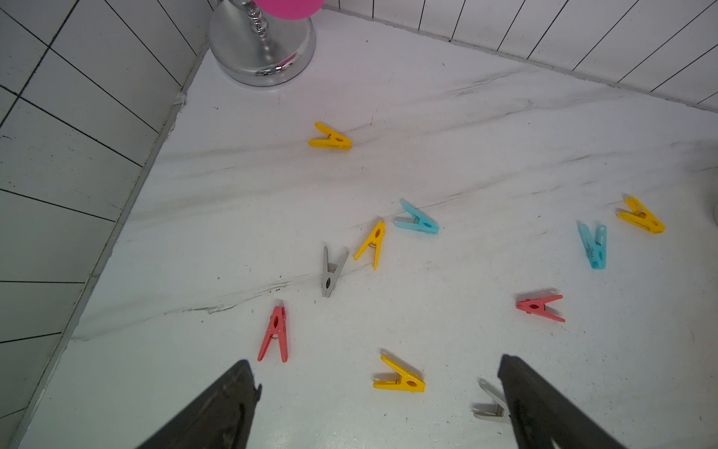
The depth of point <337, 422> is 0.272m.
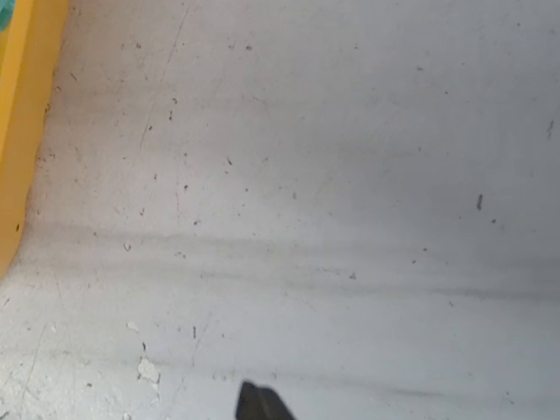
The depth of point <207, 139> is 0.216m.
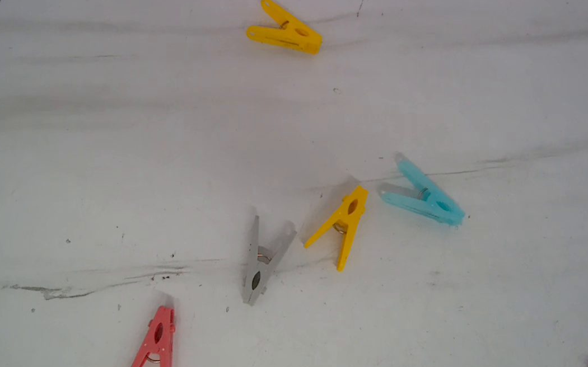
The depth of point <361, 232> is 0.270m.
